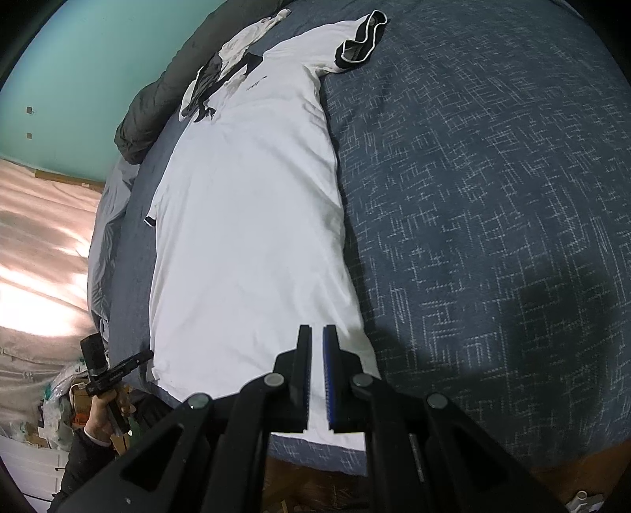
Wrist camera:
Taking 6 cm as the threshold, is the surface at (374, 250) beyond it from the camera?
yes
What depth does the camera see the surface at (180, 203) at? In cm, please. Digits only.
39.6
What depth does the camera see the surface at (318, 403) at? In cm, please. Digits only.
14.2
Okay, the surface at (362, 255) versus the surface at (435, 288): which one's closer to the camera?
surface at (435, 288)
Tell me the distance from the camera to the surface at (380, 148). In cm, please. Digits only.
17.5
